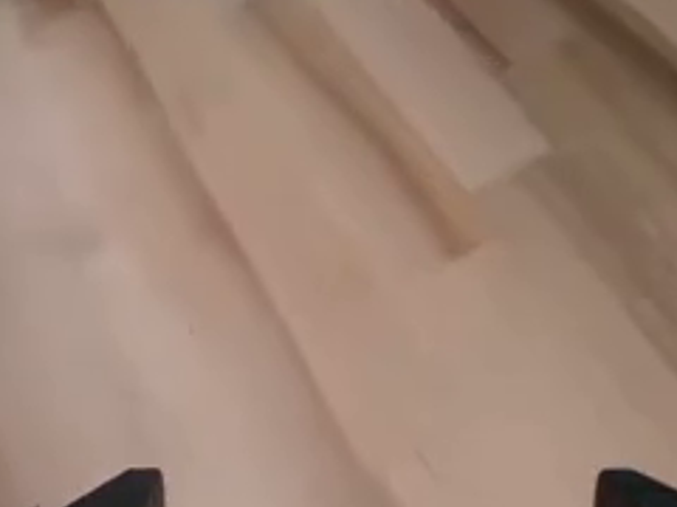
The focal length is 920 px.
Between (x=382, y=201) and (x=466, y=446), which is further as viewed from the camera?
(x=382, y=201)

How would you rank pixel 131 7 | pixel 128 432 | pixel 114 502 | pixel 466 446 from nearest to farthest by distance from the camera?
pixel 114 502, pixel 466 446, pixel 128 432, pixel 131 7

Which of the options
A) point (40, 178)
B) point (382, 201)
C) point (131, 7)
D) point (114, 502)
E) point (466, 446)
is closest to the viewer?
point (114, 502)

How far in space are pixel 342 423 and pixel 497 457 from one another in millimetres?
59

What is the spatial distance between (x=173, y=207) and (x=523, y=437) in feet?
0.626

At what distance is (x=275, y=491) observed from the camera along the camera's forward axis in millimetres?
330

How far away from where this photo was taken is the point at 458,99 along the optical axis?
1.375ft

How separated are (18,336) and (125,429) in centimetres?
7.6

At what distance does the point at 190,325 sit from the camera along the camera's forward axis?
38.0 centimetres

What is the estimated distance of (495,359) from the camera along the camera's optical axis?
0.344 meters

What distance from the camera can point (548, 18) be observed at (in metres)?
0.436

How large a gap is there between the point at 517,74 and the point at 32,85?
0.251m

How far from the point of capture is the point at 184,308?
15.18 inches

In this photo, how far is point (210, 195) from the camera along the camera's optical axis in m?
0.418

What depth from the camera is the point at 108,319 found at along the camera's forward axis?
39.1 centimetres

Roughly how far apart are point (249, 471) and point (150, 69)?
0.232 meters

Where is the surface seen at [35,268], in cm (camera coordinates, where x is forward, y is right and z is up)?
(41.5, -13.9, -0.8)

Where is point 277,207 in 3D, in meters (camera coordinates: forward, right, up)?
(0.406, -0.027, 0.020)

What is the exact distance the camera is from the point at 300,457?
336 millimetres

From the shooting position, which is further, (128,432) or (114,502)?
(128,432)

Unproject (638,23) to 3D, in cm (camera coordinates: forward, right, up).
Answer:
(37.1, 11.7, 8.9)

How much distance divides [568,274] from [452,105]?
0.337ft

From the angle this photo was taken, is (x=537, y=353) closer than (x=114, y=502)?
No
